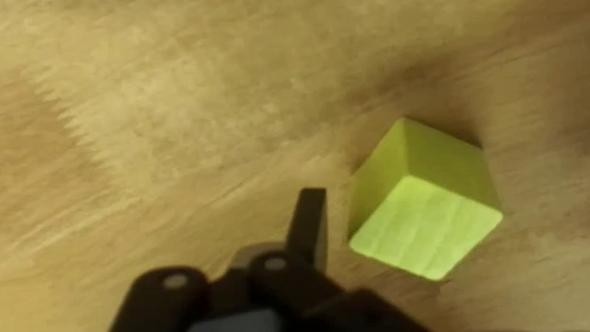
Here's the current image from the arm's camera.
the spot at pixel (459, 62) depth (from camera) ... 159 millimetres
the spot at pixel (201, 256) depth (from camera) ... 208 millimetres
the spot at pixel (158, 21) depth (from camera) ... 165 millimetres
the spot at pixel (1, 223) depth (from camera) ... 210 millimetres
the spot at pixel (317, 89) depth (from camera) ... 170 millimetres
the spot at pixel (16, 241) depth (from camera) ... 214 millimetres
